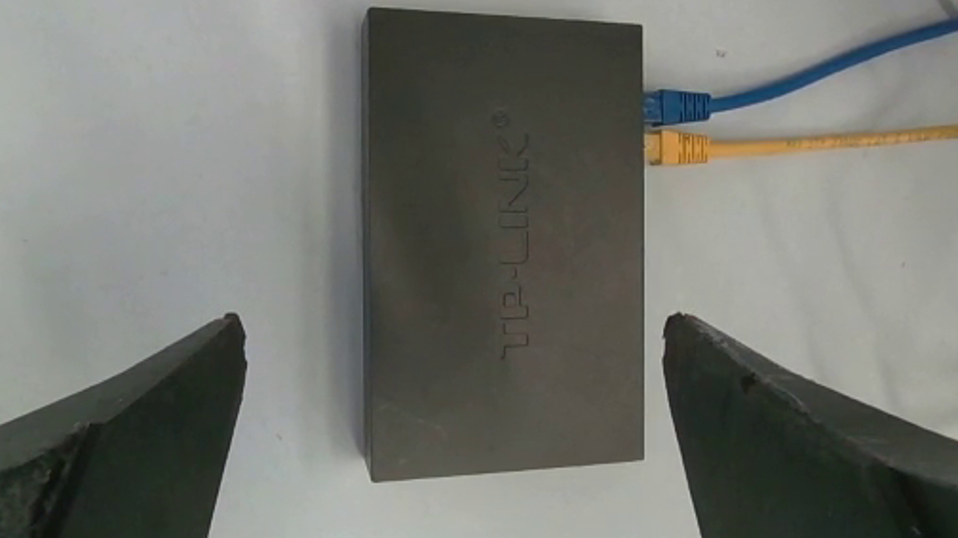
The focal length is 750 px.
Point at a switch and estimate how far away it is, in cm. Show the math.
Position in the image: (474, 164)
Endpoints: (502, 16), (502, 470)
Apparent span = 470 - 16 = 454 px
Physical span ≈ 15.7 cm
Distance = focal length * physical span / apparent span = 750 * 15.7 / 454 = 25.9 cm
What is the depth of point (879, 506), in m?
0.074
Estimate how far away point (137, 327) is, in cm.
25.2
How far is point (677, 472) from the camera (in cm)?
30.0
